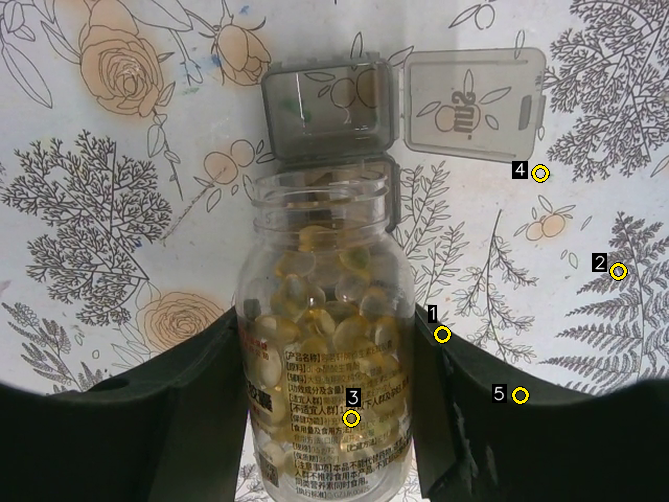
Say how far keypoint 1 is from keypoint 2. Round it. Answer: 0.12 meters
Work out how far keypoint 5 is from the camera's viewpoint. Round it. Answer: 0.07 meters
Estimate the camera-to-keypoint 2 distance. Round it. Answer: 0.18 meters
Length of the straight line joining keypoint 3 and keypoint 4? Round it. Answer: 0.12 meters
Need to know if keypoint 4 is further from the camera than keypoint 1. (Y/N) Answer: Y
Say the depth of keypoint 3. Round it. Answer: 0.10 meters
